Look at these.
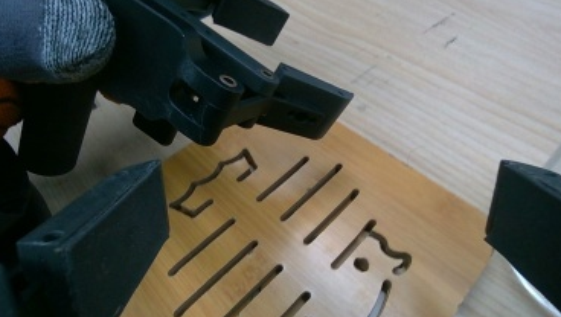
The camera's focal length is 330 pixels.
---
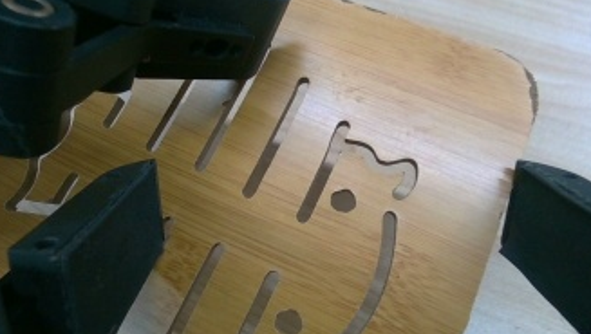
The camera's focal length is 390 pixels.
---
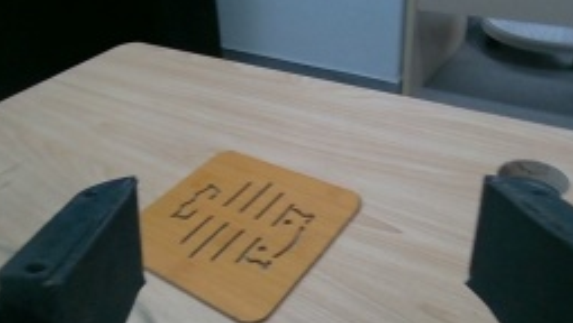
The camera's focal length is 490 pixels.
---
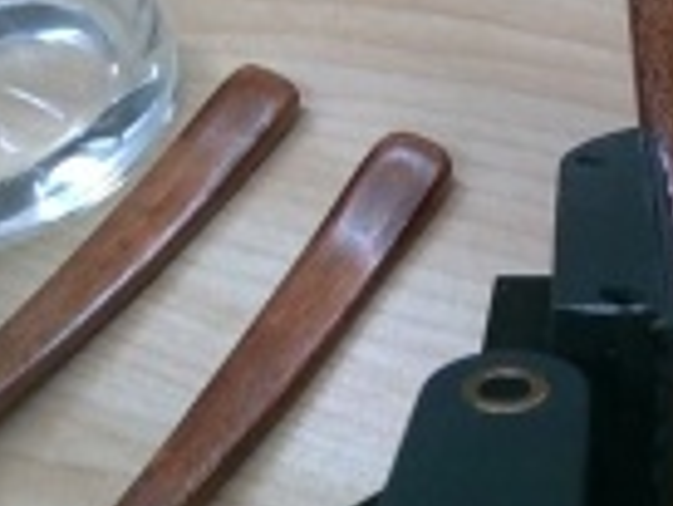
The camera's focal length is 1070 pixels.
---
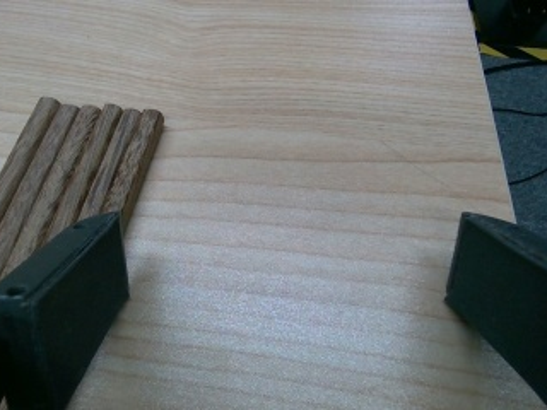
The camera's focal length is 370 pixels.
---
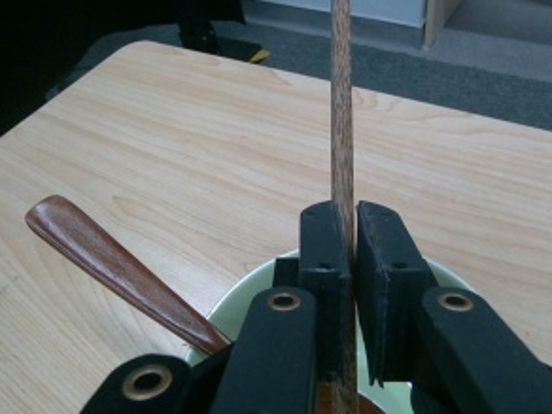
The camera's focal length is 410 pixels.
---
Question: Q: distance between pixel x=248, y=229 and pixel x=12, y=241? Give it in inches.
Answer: approximately 7 inches

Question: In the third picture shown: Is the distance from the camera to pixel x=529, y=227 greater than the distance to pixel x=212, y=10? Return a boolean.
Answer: false

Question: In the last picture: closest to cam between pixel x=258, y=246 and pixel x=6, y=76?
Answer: pixel x=258, y=246

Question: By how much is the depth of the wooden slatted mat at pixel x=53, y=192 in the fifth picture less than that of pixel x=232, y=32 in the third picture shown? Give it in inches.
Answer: 75 inches

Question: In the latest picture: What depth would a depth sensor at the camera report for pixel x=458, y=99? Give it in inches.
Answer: approximately 47 inches

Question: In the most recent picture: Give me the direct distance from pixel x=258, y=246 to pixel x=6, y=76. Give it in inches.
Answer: approximately 48 inches

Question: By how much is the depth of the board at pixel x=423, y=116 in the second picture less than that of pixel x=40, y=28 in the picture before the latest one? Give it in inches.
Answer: 2 inches

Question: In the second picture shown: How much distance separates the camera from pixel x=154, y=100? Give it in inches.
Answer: approximately 4 inches

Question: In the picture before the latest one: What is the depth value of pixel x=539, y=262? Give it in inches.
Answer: approximately 3 inches

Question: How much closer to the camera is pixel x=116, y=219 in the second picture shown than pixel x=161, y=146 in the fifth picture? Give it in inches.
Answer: 2 inches

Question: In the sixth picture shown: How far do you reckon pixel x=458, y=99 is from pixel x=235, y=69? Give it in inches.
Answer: approximately 40 inches

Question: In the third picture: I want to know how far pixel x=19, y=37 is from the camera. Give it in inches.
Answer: approximately 48 inches

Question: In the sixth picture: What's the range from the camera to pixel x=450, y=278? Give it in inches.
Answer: approximately 6 inches

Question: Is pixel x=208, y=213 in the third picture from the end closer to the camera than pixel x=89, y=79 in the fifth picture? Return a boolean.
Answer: false

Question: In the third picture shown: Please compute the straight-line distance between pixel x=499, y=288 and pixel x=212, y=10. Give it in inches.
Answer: approximately 63 inches

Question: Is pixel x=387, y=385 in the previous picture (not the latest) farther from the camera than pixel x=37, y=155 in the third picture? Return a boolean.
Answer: false

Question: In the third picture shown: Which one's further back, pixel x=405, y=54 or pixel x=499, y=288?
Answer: pixel x=405, y=54

